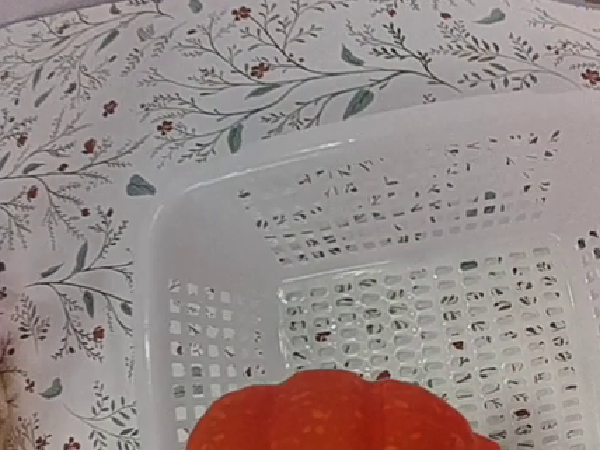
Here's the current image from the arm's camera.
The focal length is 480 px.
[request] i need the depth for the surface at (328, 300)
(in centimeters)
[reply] Roughly 29.8 centimeters
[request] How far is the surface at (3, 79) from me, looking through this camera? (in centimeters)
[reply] Roughly 48.7 centimeters
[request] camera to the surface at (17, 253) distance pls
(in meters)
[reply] Roughly 0.388 meters
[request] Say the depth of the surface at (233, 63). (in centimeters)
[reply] Roughly 38.5 centimeters
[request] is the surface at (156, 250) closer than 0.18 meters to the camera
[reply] No
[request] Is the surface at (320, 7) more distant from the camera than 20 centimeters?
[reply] Yes
